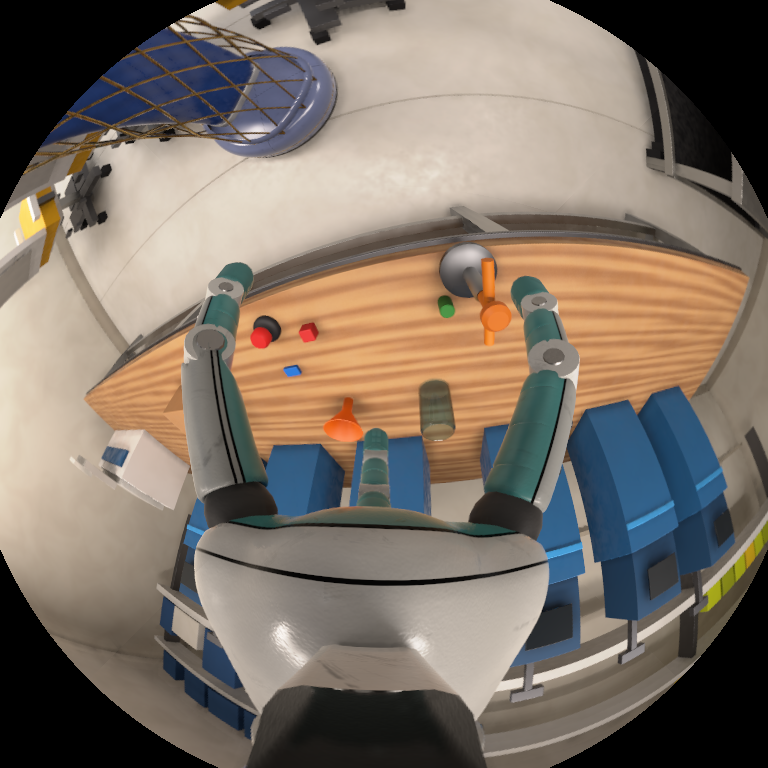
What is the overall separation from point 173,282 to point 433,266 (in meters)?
1.807

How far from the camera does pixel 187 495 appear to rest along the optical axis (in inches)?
82.76

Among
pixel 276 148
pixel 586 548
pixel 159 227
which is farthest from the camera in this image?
pixel 586 548

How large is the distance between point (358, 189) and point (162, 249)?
133.6cm

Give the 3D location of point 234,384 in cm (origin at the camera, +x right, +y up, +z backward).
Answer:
(-4.3, 0.0, -6.3)

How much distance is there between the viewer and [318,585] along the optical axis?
22mm

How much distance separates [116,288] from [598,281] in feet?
9.550

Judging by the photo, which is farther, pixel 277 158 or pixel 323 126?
pixel 277 158

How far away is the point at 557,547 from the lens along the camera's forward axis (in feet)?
1.415

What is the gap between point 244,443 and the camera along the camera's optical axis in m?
0.054

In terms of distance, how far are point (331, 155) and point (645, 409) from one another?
67.64 inches

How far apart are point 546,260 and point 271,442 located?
1.024 m

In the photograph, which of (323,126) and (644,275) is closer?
(644,275)

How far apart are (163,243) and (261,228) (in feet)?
2.582

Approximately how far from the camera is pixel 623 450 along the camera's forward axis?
1.689 feet

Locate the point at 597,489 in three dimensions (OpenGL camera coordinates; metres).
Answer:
(0.696, -0.344, -0.560)

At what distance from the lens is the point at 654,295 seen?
0.337 metres

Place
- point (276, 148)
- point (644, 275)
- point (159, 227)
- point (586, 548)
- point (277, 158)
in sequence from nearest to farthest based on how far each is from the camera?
point (644, 275) < point (276, 148) < point (277, 158) < point (159, 227) < point (586, 548)

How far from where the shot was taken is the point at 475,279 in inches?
13.27

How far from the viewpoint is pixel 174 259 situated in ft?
3.572

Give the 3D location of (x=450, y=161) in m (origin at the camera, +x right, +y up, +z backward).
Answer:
(0.293, 0.980, -0.776)

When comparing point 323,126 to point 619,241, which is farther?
point 323,126

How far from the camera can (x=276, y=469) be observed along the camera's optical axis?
82.7 centimetres
